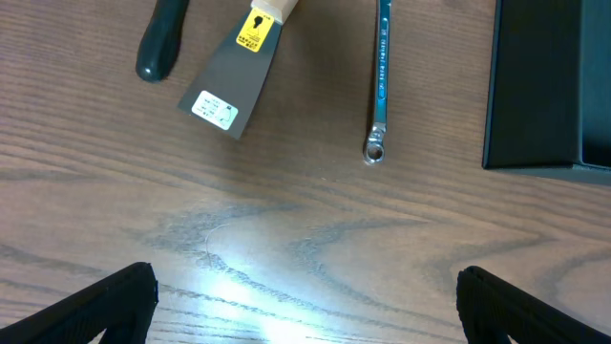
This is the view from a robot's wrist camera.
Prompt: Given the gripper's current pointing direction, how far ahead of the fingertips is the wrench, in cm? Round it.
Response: 15 centimeters.

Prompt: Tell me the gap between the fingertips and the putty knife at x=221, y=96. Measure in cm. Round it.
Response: It measures 17 centimeters.

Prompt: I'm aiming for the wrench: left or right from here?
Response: Right, I think.

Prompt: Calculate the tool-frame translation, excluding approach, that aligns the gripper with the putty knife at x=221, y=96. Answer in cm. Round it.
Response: Go 6 centimeters to the left and 2 centimeters up.

